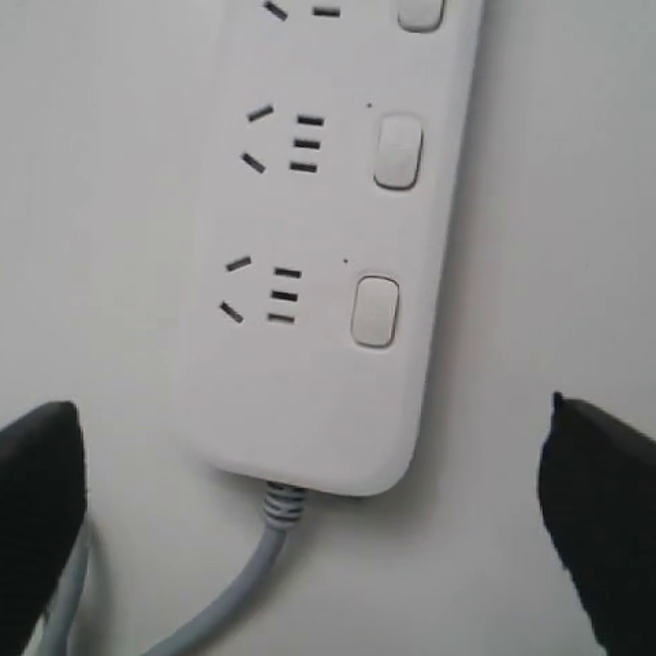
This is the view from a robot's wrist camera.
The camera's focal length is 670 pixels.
[request] Fingertips: closer than 1 in to the strip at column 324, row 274?
[reply] No
